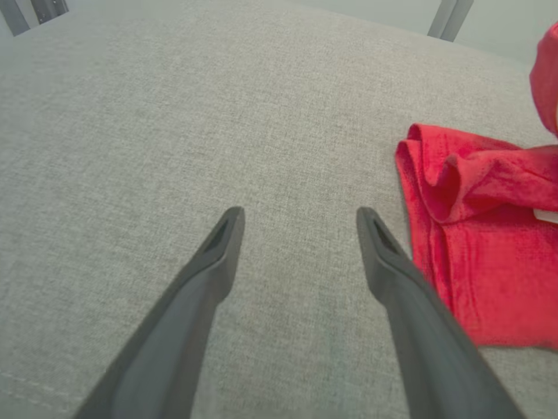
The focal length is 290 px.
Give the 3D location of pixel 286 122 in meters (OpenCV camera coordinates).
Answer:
(0.006, -0.061, 0.194)

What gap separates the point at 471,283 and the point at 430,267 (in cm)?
2.0

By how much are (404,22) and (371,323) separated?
73.6cm

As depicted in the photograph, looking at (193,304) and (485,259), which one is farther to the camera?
(485,259)

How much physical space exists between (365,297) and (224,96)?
0.538 feet

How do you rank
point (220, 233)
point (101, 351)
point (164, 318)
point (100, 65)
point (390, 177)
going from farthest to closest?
1. point (100, 65)
2. point (390, 177)
3. point (101, 351)
4. point (220, 233)
5. point (164, 318)

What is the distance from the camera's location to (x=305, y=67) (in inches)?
9.44

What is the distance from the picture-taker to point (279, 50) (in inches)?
10.11

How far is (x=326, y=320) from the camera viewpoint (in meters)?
0.131

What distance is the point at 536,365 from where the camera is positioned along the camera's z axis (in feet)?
0.412

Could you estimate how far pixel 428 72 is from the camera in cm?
26.0

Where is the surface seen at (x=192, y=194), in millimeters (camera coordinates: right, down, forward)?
(-47, -9, 157)

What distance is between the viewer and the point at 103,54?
0.228 m

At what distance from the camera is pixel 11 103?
187 millimetres

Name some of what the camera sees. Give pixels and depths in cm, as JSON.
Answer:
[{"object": "garment", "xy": [500, 279], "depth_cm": 13.7}, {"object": "small white tag", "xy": [555, 219], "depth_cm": 15.1}]

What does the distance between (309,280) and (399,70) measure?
0.742ft

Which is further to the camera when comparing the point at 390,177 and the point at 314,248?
the point at 390,177

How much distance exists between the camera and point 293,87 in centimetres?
22.0
